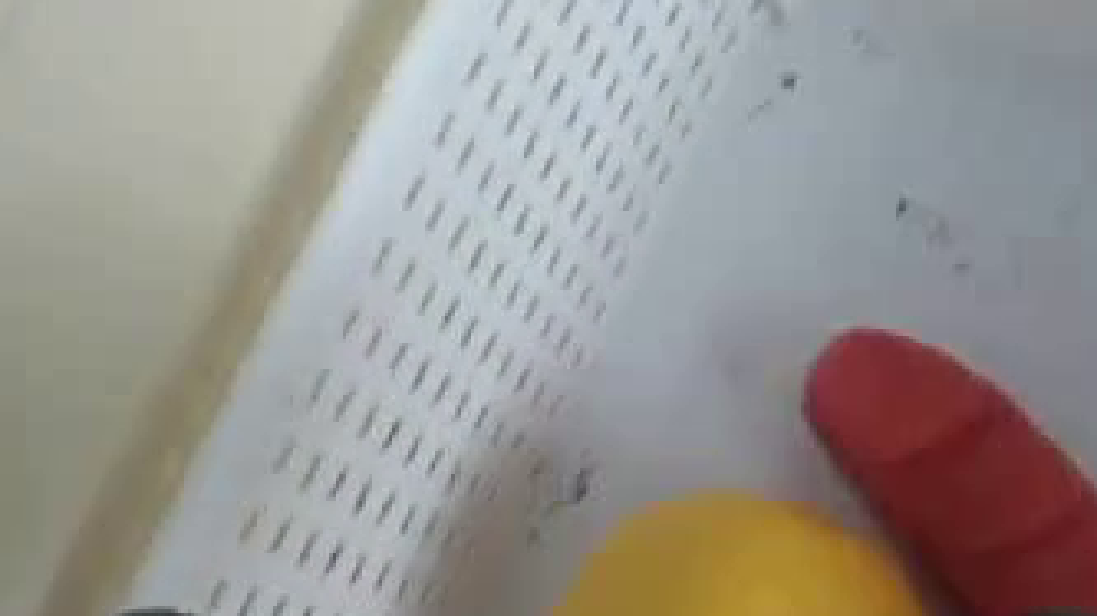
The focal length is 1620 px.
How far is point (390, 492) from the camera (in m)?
0.236
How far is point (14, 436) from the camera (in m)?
0.186
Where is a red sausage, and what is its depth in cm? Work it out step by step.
Pixel: (953, 466)
Endpoints: (950, 586), (1089, 479)
Size in pixels = √((1089 - 950)² + (586 - 479)²) = 175 px
Physical size ≈ 2.7 cm
Depth = focal length × physical size / size in pixels = 1620 × 2.7 / 175 = 25.0 cm
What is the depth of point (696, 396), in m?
0.276
